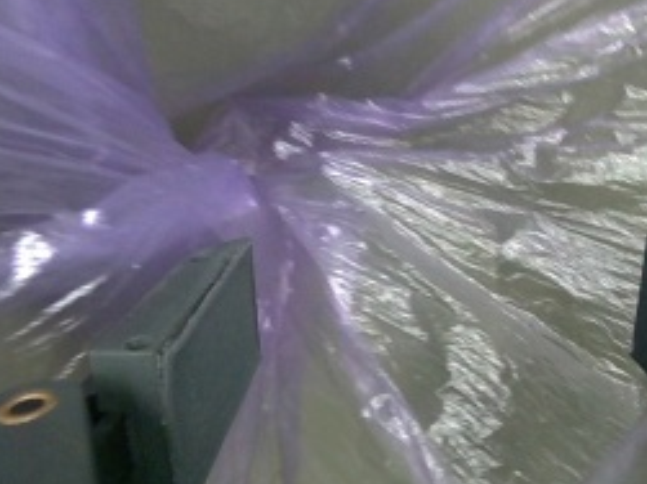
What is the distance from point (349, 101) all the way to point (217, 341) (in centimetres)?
8.3

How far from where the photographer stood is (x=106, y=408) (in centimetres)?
6.8

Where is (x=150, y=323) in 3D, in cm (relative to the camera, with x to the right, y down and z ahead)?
(-2.1, 1.0, 7.3)

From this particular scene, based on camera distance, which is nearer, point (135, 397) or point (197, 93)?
point (135, 397)

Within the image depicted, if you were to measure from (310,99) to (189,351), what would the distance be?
91 mm

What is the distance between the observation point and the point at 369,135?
0.142 m

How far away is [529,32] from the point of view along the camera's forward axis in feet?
0.393

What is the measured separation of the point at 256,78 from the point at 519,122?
0.215ft

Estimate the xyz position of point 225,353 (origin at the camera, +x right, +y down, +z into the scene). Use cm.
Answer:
(-1.4, 1.6, 8.6)

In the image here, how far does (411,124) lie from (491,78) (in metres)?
0.022

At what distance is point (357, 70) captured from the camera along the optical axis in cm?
13.8

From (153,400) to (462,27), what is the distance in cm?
10.2

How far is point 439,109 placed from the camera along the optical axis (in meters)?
0.134

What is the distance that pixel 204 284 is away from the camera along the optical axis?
84 mm

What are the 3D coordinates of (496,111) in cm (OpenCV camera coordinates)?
(4.1, -3.1, 12.8)

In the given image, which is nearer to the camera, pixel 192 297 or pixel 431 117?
pixel 192 297

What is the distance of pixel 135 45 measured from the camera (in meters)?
0.124

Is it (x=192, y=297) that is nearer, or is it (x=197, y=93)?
(x=192, y=297)

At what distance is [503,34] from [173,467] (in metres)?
0.108

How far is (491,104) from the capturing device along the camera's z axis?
0.128 metres

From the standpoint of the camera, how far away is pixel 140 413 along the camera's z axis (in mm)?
68
